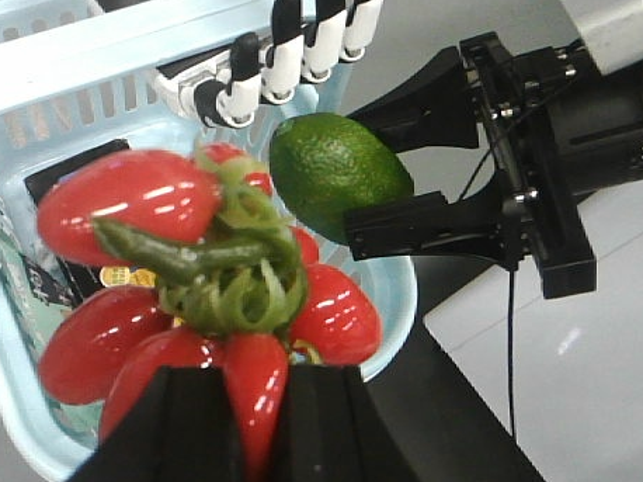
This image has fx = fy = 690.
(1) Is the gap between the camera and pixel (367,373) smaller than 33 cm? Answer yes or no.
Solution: No.
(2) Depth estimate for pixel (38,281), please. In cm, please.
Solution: 43.7 cm.
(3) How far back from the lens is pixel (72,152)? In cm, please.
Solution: 54.3 cm.
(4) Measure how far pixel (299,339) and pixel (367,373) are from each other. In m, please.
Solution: 0.290 m.
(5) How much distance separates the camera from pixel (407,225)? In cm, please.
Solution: 30.3 cm.
